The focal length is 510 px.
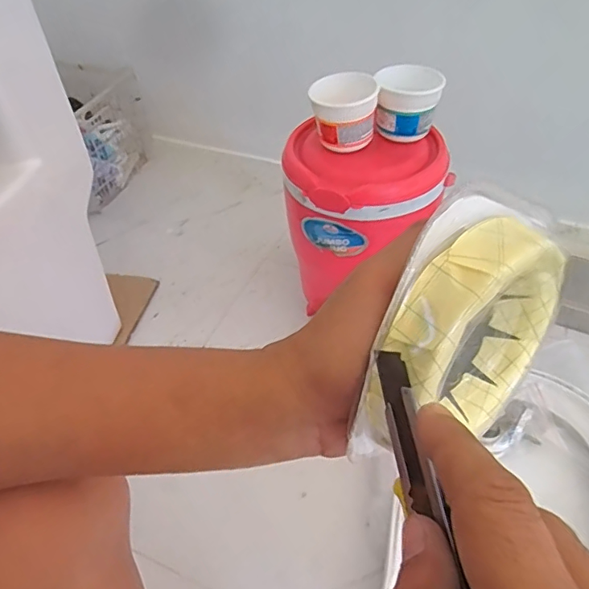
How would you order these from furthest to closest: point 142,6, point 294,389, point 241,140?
point 241,140
point 142,6
point 294,389

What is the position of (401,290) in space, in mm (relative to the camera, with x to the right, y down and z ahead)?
(43, -2, 206)

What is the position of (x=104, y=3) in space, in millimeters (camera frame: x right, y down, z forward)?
(-402, -615, 1084)

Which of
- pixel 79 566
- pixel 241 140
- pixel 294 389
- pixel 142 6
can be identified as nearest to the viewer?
pixel 294 389

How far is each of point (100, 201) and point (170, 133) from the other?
31.5 cm

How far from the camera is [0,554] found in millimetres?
241

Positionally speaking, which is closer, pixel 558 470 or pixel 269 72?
pixel 558 470

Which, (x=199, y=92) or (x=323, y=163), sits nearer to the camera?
(x=323, y=163)

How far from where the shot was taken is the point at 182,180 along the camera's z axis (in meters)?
1.287

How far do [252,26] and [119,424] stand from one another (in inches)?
48.96

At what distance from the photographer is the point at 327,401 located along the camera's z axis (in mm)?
227

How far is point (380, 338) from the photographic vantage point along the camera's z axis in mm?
213

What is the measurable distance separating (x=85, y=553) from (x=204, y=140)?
1.364 m

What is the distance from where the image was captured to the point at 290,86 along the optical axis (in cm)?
142.9

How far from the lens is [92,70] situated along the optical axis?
1258 mm

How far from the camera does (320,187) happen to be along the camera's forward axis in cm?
67.7

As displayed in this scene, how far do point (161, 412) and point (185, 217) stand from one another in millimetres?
1005

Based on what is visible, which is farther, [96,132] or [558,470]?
[96,132]

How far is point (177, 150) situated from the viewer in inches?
54.81

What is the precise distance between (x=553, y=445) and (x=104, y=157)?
1.100 m

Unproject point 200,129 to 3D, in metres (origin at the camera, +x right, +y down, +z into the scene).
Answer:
(-0.267, -0.472, 1.462)

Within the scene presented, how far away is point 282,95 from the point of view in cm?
144.2

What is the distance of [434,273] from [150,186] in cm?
118.1
